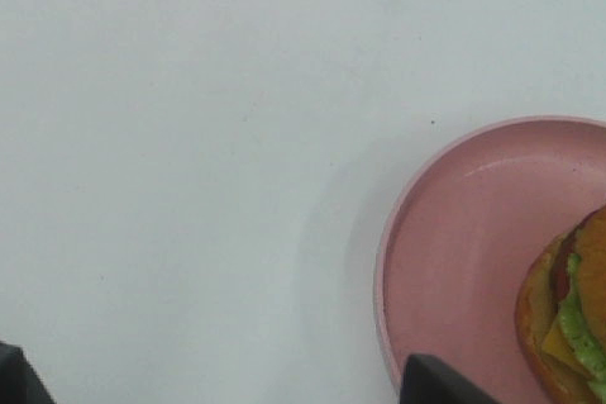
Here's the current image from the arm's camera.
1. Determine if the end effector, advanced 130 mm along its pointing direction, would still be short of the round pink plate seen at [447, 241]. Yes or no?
yes
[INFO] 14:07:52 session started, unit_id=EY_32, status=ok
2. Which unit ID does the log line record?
EY_32
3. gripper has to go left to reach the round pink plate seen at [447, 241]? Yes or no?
no
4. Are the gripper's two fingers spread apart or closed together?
spread apart
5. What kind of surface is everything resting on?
a plain white surface
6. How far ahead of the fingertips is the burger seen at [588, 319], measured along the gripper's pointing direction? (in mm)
131 mm
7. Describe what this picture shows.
A burger with green and yellow fillings sits on a round pink plate on a white surface, with dark gripper tips at the bottom edge.
